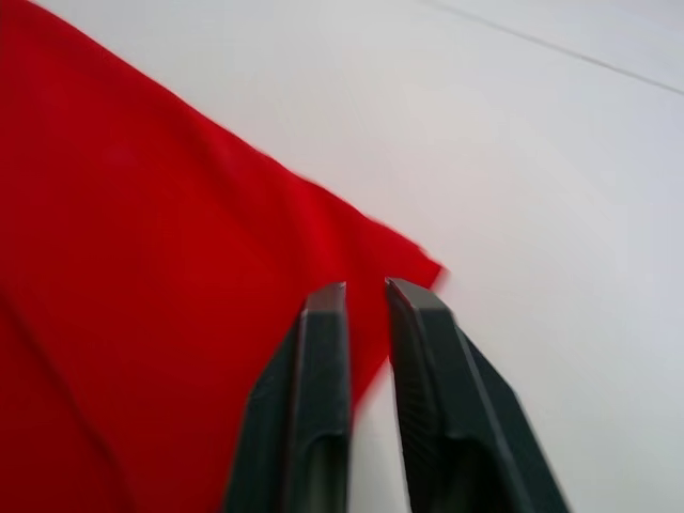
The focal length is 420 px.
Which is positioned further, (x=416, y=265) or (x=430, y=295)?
(x=416, y=265)

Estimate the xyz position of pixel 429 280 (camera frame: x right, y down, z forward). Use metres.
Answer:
(0.026, 0.009, 0.130)

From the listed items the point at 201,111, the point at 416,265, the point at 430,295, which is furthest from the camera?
the point at 201,111

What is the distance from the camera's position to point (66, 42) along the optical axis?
0.193 metres

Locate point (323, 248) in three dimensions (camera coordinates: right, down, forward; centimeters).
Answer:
(-0.6, -0.1, 12.7)

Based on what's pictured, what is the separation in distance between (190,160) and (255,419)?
0.376 feet

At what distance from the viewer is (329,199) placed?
14.2 cm

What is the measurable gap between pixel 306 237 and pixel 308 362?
68mm

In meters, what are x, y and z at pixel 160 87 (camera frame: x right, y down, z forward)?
(-0.080, -0.072, 0.181)

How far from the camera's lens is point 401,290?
0.278 feet

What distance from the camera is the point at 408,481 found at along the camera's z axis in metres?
0.070

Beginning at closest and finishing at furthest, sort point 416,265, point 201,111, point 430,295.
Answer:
point 430,295 < point 416,265 < point 201,111

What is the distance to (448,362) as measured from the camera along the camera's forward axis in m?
0.065

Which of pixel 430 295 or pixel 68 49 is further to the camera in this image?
pixel 68 49

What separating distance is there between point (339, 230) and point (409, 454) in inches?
2.99

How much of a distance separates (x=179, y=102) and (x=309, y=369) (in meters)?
0.148

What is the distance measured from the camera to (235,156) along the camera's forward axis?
0.489 ft

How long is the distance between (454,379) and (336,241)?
0.073 meters

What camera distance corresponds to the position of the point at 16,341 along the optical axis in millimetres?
110

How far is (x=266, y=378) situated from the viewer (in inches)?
2.61

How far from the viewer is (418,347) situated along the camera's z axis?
6.8cm

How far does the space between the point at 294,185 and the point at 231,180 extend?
2.1 centimetres
